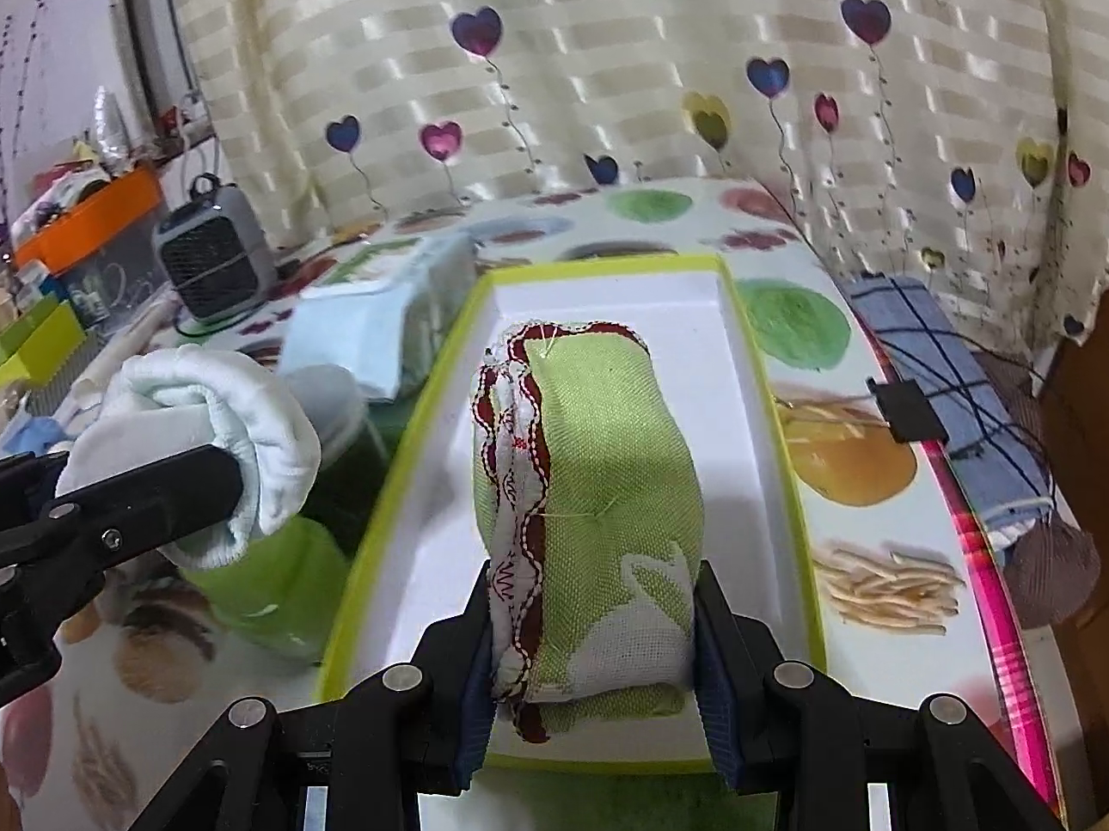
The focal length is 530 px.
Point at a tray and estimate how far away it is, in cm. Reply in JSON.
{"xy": [419, 559], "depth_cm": 20.9}
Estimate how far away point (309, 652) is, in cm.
17.2
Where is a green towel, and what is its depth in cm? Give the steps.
Location: (591, 532)
Edges: (482, 537), (702, 514)
Size in pixels = sqrt((702 - 482)**2 + (537 - 514)**2) = 221 px
Physical size ~ 4.7 cm
Distance = focal length * physical size / size in pixels = 530 * 4.7 / 221 = 11.3 cm
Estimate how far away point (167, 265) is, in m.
0.38
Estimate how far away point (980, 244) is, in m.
0.54
